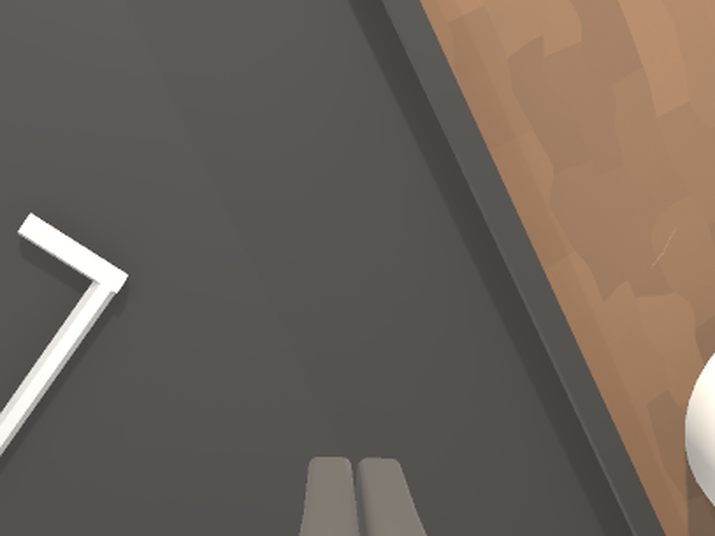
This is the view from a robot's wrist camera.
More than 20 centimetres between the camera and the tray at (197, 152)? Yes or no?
yes

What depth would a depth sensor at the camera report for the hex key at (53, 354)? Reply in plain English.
About 25.8 centimetres.

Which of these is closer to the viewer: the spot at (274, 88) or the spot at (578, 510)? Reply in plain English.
Going with the spot at (274, 88).

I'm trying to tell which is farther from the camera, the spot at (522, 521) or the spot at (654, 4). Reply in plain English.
My answer is the spot at (522, 521).

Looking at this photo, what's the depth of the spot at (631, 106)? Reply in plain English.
Roughly 26.0 centimetres from the viewpoint.

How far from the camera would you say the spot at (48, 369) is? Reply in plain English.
Its depth is about 25.9 centimetres.

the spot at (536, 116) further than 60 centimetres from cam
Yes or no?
no

